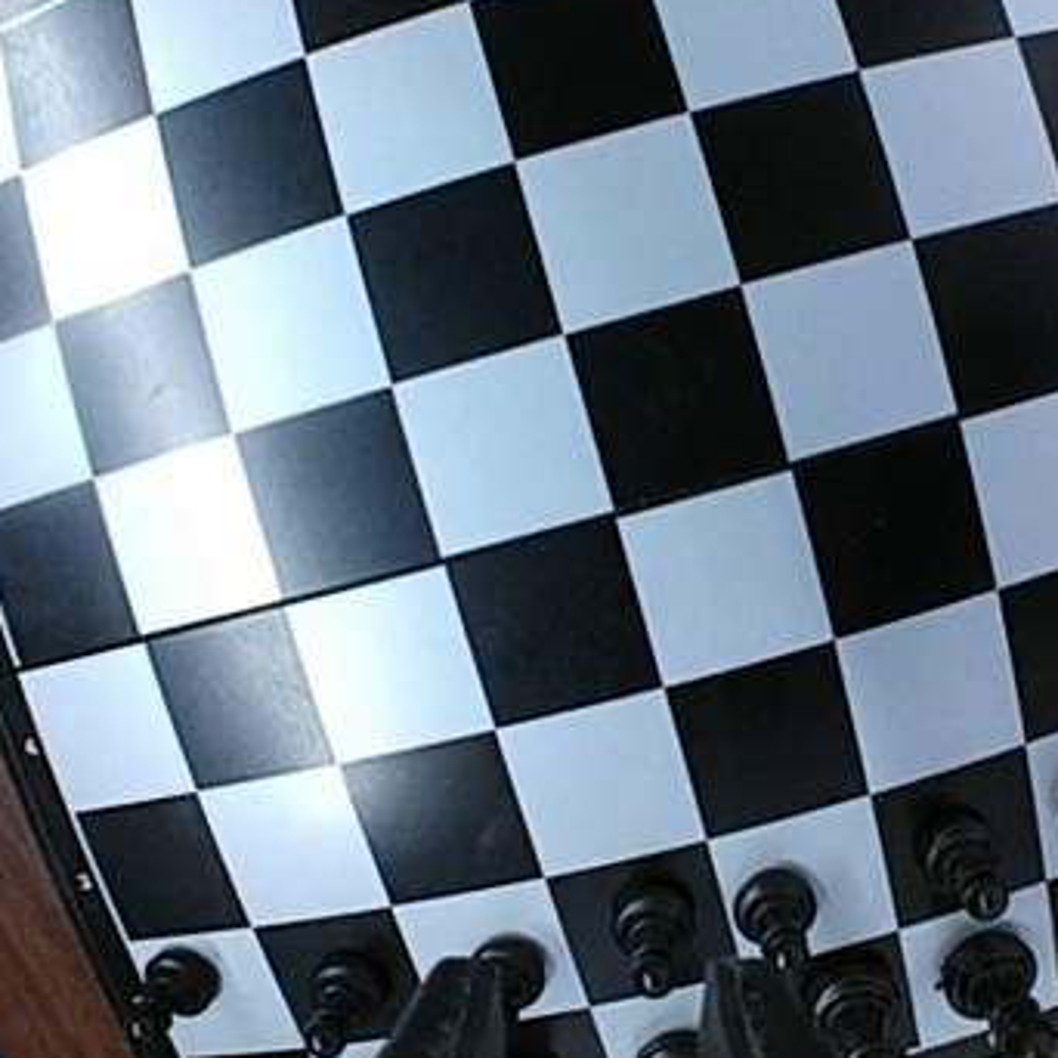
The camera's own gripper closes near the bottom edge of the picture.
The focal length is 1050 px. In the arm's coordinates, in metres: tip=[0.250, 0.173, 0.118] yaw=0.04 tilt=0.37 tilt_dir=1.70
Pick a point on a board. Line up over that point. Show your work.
Board: at (586, 310)
Spot straight below the gripper: (620, 731)
Error right in the image: about -0.004 m
Error up in the image: about 0.074 m
Image right, in the arm's axes = (cos(yaw), sin(yaw)) = (cos(0.04), sin(0.04)) = (0.999, 0.040)
Image up, in the arm's axes = (-sin(yaw), cos(yaw)) = (-0.040, 0.999)
Move = error right * image right + error up * image up = -0.004 * (0.999, 0.040) + 0.074 * (-0.040, 0.999) = (-0.007, 0.074) m
Target = tip + move = (0.250, 0.173) + (-0.007, 0.074) = (0.243, 0.247) m
Distance to move = sqrt((-0.007)^2 + 0.074^2) = 0.074 m
Lined up before moving (within 0.02 m)? 0.074 >= 0.02, so no
